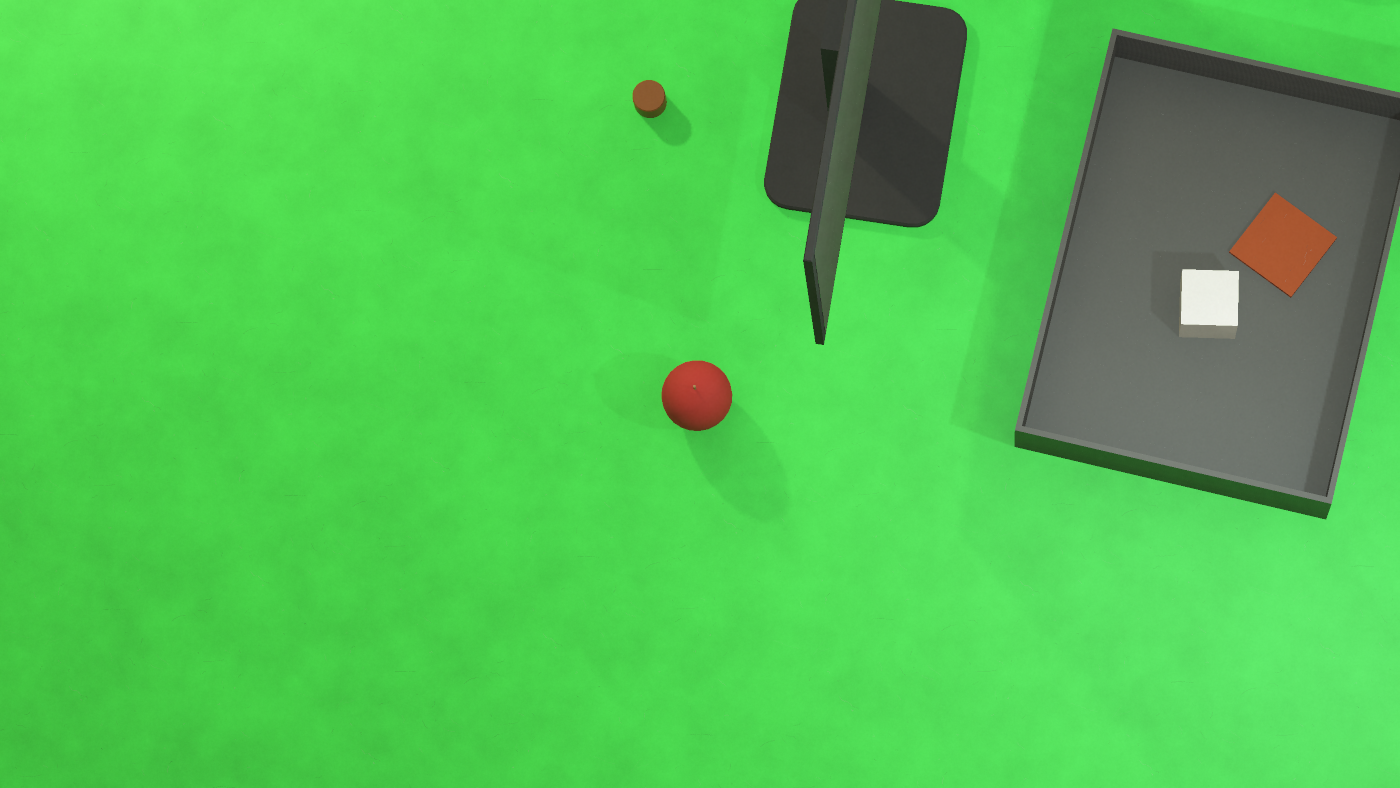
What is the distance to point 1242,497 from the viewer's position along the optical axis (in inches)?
179.33

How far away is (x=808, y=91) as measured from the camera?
466.7cm

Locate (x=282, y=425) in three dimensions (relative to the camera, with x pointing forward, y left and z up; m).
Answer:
(4.635, 0.398, -0.030)

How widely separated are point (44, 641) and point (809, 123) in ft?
2.89

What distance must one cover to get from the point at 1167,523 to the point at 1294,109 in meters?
0.42

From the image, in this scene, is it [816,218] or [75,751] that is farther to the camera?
[75,751]

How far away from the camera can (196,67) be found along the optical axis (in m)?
4.72

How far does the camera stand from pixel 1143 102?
183.20 inches

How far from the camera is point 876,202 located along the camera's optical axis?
15.222 feet

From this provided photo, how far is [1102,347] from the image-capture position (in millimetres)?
4603

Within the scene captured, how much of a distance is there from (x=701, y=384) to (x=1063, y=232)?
36.8 centimetres

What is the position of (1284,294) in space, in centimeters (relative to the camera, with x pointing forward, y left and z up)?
(460.4, -55.4, 9.4)

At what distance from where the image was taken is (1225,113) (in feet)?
15.24

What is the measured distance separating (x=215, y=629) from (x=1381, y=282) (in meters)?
1.14

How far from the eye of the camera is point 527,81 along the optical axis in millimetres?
4696

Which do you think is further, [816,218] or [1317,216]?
[1317,216]
